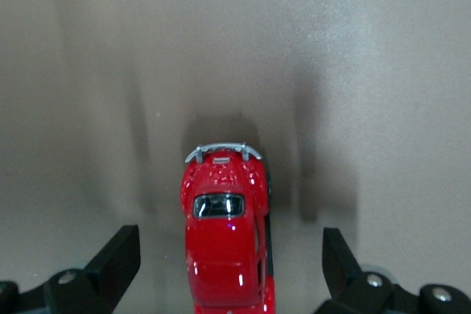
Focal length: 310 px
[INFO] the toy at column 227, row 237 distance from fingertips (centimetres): 2.9
